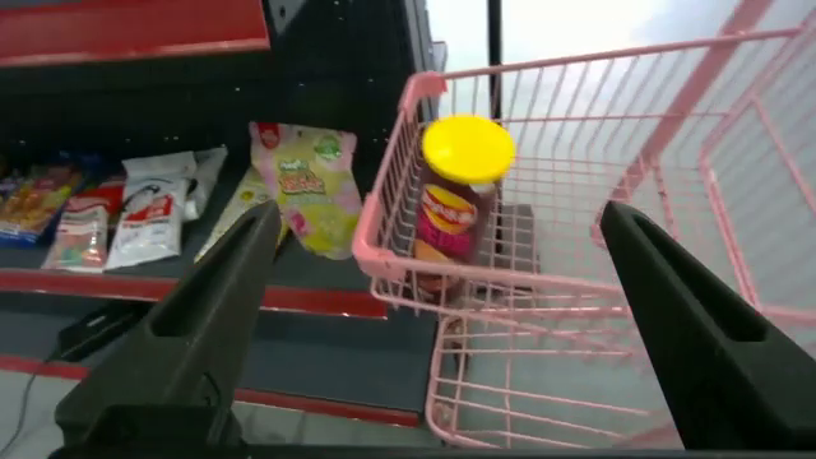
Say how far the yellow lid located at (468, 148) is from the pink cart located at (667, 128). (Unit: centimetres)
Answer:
~43.8 cm
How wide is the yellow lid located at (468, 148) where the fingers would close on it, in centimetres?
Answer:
~6.6 cm
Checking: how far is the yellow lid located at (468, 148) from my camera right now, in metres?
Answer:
~0.302 m
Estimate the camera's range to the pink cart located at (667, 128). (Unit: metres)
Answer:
~0.584 m
